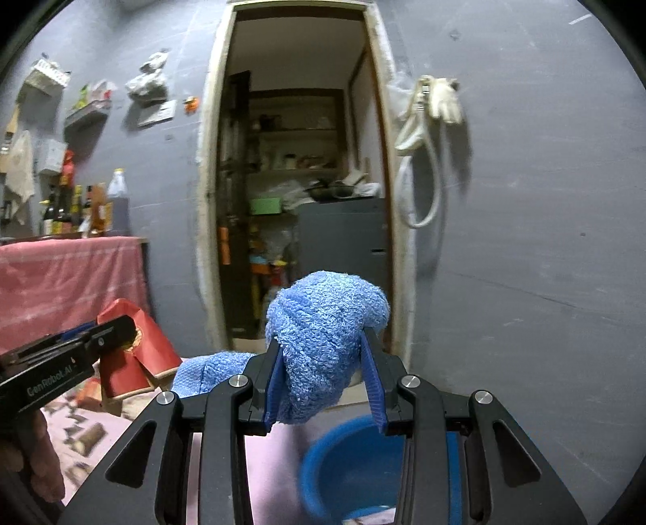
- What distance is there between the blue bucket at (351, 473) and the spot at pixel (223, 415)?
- It's about 41.9 centimetres.
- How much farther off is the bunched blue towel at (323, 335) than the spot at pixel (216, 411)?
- Approximately 4.7 centimetres.
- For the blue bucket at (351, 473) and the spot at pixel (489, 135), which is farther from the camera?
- That would be the spot at pixel (489, 135).
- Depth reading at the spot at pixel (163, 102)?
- I'd say 66.2 centimetres.
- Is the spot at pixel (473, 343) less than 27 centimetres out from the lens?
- No
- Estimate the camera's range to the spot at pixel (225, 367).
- The spot at pixel (225, 367) sits about 11.1 centimetres away.
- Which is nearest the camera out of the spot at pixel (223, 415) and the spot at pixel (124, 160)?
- I'd say the spot at pixel (223, 415).
